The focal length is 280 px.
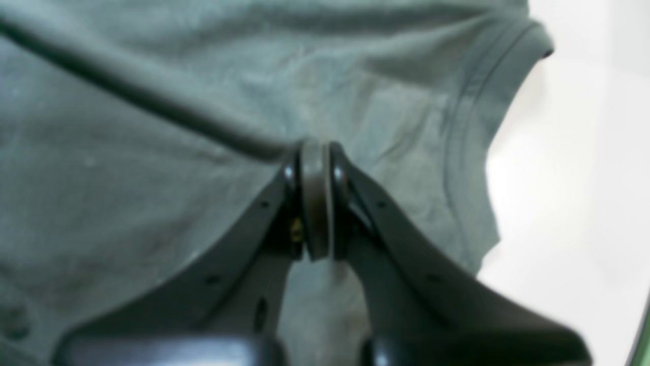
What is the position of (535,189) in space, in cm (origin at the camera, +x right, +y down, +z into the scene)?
(13.7, 0.4, 18.1)

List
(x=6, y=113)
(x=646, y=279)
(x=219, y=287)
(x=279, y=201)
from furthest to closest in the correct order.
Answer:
(x=646, y=279)
(x=6, y=113)
(x=279, y=201)
(x=219, y=287)

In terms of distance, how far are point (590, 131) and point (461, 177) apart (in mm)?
115

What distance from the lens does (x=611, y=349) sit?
176 mm

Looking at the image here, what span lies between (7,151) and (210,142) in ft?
0.308

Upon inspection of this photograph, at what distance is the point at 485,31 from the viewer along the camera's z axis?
0.178 m

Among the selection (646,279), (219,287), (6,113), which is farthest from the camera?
(646,279)

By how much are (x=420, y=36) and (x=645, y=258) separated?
21.6 centimetres

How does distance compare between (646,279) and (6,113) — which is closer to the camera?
(6,113)

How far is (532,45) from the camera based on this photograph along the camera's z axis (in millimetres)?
174

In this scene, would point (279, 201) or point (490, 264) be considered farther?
point (490, 264)

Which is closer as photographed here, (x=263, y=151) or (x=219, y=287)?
(x=219, y=287)

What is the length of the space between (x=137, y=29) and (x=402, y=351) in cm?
19.0

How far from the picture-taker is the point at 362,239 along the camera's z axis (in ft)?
0.274

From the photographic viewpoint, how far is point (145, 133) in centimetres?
14.6

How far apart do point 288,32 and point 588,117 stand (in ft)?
0.701

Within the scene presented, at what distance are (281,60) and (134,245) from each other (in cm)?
12.6

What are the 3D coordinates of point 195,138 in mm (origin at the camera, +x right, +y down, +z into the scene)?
(-70, -24, 149)

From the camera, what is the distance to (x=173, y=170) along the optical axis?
147 millimetres

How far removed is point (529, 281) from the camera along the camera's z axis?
0.173 metres

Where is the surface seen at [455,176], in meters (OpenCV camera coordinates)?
(0.076, -0.004, 0.162)

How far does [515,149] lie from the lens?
181mm

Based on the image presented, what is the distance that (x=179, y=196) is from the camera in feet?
0.477
